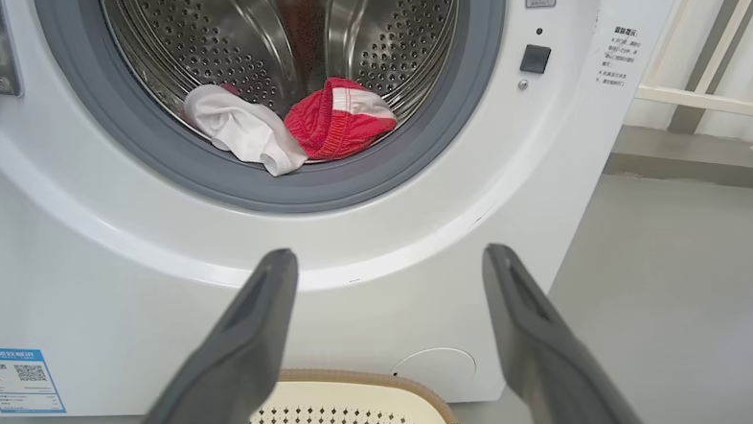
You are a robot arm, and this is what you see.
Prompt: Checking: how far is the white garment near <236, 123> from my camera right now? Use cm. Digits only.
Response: 41.5

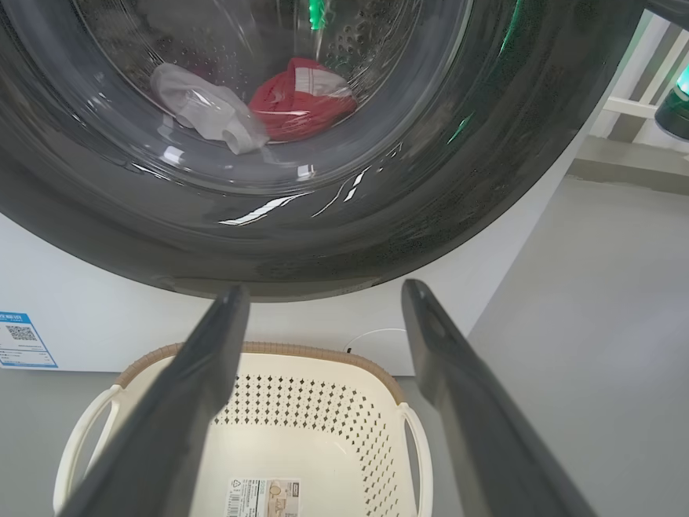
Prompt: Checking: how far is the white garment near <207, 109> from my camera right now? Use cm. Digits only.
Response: 32.5

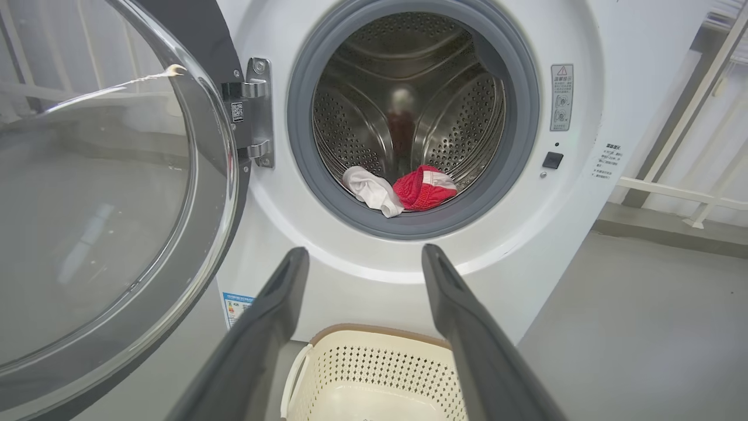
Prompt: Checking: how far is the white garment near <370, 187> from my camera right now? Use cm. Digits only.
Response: 45.9

